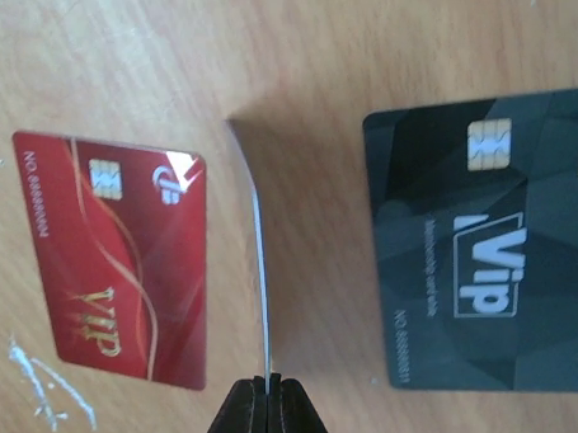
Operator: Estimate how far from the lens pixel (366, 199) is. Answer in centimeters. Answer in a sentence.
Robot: The distance between the camera and pixel (366, 199) comes out to 12.0 centimeters.
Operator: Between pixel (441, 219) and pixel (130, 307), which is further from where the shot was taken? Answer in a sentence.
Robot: Ranking pixel (130, 307) and pixel (441, 219) by depth, the farther comes out as pixel (130, 307).
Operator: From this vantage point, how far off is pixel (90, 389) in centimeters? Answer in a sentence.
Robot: Pixel (90, 389) lies at roughly 17.4 centimeters from the camera.
